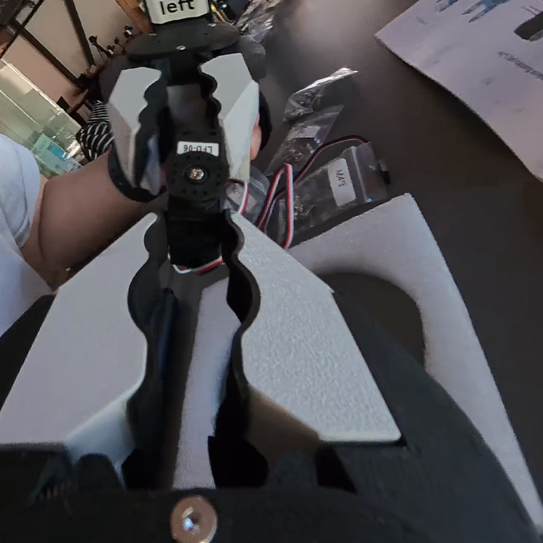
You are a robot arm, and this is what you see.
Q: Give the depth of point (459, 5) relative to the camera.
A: 258 mm
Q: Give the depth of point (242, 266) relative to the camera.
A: 104 mm
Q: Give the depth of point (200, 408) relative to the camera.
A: 174 mm
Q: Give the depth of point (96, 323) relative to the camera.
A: 81 mm
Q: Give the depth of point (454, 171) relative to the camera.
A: 186 mm
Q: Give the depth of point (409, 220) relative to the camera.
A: 167 mm
